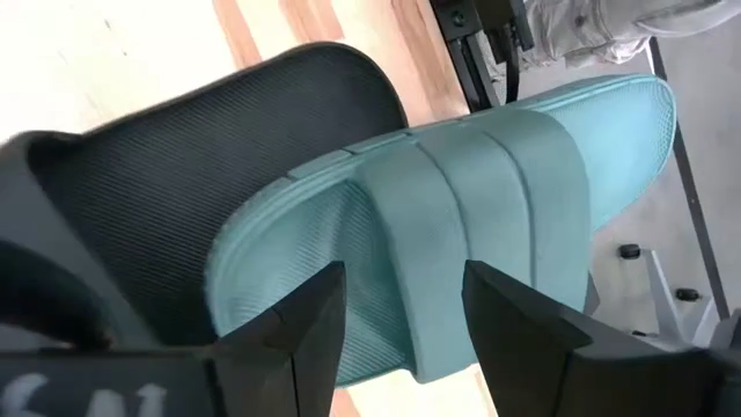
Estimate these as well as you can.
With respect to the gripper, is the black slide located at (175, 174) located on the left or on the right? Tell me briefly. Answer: Should be left.
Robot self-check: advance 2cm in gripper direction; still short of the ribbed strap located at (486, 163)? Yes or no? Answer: yes
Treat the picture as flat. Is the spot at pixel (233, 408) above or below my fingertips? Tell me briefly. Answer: In the picture, the spot at pixel (233, 408) is below the fingertips.
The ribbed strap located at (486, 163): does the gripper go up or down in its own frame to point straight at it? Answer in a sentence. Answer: You'd move up.
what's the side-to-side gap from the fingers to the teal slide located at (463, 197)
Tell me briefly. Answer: Probably 2cm right.
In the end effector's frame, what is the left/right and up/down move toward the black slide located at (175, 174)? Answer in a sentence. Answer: Go 8cm left and 2cm up.
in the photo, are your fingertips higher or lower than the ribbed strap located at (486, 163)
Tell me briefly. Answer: The fingertips are lower in the photo.
